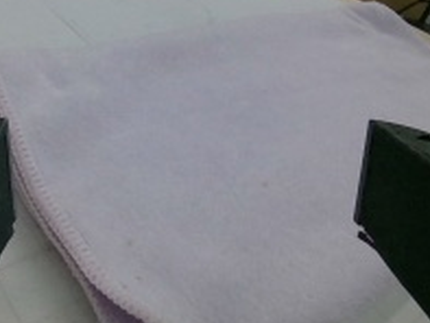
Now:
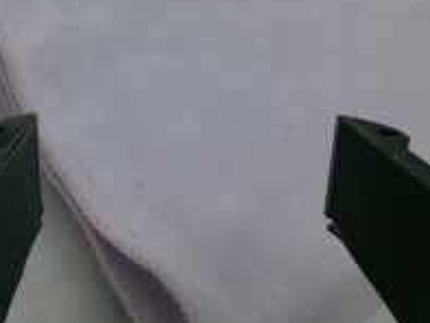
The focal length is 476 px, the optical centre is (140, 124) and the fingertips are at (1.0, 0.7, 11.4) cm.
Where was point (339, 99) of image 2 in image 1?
[311, 156]
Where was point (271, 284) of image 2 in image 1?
out of view
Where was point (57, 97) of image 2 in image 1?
[55, 164]
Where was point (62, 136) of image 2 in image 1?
[60, 200]
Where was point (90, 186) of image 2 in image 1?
[86, 245]
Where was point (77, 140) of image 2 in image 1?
[74, 203]
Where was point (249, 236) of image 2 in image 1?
[231, 286]
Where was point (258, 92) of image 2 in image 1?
[238, 154]
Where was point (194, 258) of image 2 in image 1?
[181, 307]
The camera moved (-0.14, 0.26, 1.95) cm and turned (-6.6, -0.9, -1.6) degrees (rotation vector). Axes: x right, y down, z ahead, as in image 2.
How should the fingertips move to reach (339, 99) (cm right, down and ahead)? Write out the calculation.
Same point in image 1: (311, 156)
Lens distortion: small
With the camera's turn undone = (311, 156) rotated by (6.6, 0.9, 1.6) degrees = (319, 106)
Parallax in x = 319 - 339 = -20 px
Pixels from centre = 319 - 140 = 179 px
Depth = (focal length × move right - pixels from centre × move ahead) / parallax = (476 × (-0.14) - 179 × 1.95) / (-20) = (-66.64 - 349.05) / (-20) = -415.69 / (-20) = 20.8 cm
Right of the camera = (x - centre x) × depth / focal length = (339 - 140) × 20.8 / 476 = 8.7 cm
Down from the camera = (y - centre y) × depth / focal length = (99 - 124) × 20.8 / 476 = -1.1 cm
Offset = (right, down, depth) - fingertips = (8.7, -1.1, 20.8) - (1.0, 0.7, 11.4) = (7.7, -1.8, 9.4) cm
Between the fingers? no
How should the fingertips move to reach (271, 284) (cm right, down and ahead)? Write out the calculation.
Same point in image 1: out of view, so can't triangulate
Depth ≈ 13.4 cm
Right of the camera = (x - centre x) × depth / focal length = (271 - 140) × 13.4 / 476 = 3.7 cm
Down from the camera = (y - centre y) × depth / focal length = (284 - 124) × 13.4 / 476 = 4.5 cm
Offset = (right, down, depth) - fingertips = (3.7, 4.5, 13.4) - (1.0, 0.7, 11.4) = (2.7, 3.8, 2.0) cm
Between the fingers? no
